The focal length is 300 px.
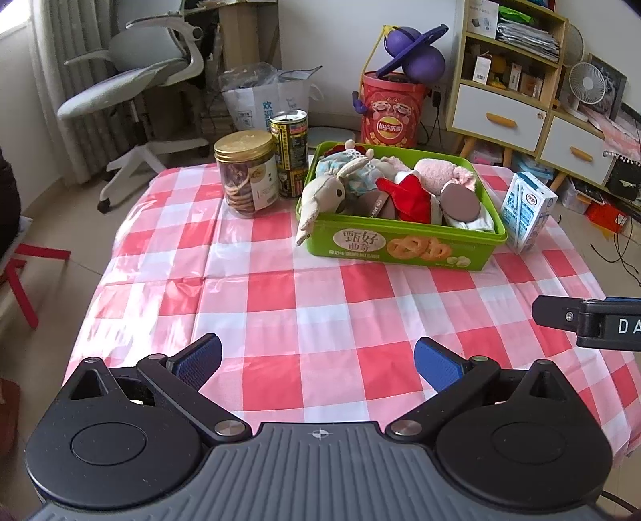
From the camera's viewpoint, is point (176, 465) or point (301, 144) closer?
point (176, 465)

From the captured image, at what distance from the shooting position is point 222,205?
0.45m

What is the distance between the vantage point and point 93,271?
2.590 ft

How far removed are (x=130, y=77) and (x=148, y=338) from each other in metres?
0.92

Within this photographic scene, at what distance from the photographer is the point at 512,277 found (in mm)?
342

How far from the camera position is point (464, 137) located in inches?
43.24

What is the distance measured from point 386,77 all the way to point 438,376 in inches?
45.50

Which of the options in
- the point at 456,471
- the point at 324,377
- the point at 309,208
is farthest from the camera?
the point at 309,208

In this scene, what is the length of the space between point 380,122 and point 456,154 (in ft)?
1.26

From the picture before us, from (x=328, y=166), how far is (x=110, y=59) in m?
1.40

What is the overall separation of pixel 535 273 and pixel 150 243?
566 mm

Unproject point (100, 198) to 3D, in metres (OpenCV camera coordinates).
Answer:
(-0.891, -0.294, 0.957)

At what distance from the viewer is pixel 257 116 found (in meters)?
1.04

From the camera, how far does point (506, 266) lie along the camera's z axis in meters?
0.35

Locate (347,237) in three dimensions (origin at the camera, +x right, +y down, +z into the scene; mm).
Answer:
(32, -38, 338)

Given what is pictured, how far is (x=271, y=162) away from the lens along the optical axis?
387mm

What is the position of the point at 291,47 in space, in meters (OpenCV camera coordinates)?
(-0.136, -1.062, 1.135)

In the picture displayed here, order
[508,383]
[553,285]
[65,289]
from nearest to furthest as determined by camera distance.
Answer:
[508,383]
[553,285]
[65,289]

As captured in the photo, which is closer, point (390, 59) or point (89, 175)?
point (390, 59)

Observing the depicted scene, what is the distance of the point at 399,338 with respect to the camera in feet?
0.95

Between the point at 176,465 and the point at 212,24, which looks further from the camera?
the point at 212,24

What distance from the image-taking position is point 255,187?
1.287 ft

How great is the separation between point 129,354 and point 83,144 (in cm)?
141.2
